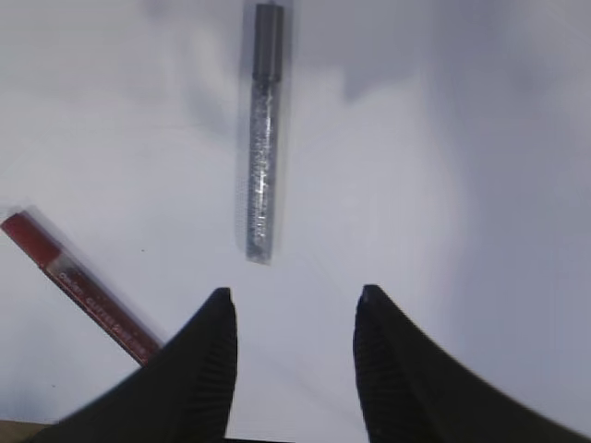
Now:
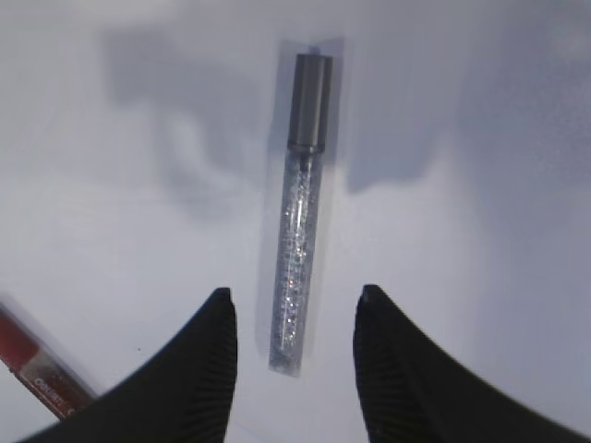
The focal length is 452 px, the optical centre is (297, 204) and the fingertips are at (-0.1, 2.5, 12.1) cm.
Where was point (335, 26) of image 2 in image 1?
out of view
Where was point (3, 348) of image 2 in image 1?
[31, 249]
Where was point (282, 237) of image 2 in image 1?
[250, 148]
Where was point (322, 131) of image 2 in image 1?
[278, 64]
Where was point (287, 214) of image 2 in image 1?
[254, 130]
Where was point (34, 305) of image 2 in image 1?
[55, 215]
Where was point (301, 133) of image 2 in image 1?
[262, 64]
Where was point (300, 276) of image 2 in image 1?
[267, 180]
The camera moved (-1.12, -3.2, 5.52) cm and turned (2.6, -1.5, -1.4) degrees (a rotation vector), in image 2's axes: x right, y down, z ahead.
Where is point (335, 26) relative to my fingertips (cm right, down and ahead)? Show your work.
Same point in image 1: out of view, so can't triangulate
Depth ≈ 15.9 cm
Right of the camera = (x - centre x) × depth / focal length = (335 - 297) × 15.9 / 452 = 1.3 cm
Down from the camera = (y - centre y) × depth / focal length = (26 - 204) × 15.9 / 452 = -6.3 cm
From the fingertips = (right, down, depth) - fingertips = (1.3, -6.3, 15.9) - (-0.1, 2.5, 12.1) = (1.4, -8.8, 3.8) cm
Between the fingers? no
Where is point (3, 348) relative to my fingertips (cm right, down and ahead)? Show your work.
Same point in image 1: (31, 249)
Lens distortion: small
Corrected for the turn = (31, 249) rotated by (-2.6, 1.5, 1.4) degrees = (44, 263)
Parallax in y = 263 - 348 = -85 px
Pixels from centre = 263 - 204 = 59 px
Depth = (focal length × move down - pixels from centre × move ahead) / parallax = (452 × (-3.2) - 59 × 5.52) / (-85) = (-1446.4 - 325.68) / (-85) = -1772.08 / (-85) = 20.8 cm
Right of the camera = (x - centre x) × depth / focal length = (3 - 297) × 20.8 / 452 = -13.5 cm
Down from the camera = (y - centre y) × depth / focal length = (348 - 204) × 20.8 / 452 = 6.6 cm
From the fingertips = (right, down, depth) - fingertips = (-13.5, 6.6, 20.8) - (-0.1, 2.5, 12.1) = (-13.4, 4.1, 8.7) cm
Between the fingers? no
